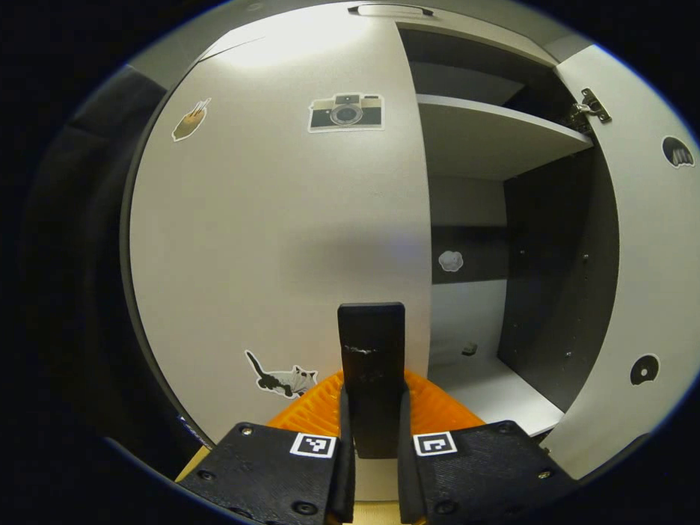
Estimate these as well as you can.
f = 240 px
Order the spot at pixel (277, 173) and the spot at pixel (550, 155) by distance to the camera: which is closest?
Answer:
The spot at pixel (277, 173) is closer to the camera.
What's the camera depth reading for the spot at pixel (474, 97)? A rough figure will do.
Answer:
Somewhere near 10 in.
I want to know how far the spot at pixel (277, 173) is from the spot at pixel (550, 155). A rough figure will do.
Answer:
It comes to 11 in.
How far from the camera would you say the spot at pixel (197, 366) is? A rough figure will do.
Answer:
It's roughly 6 in from the lens.
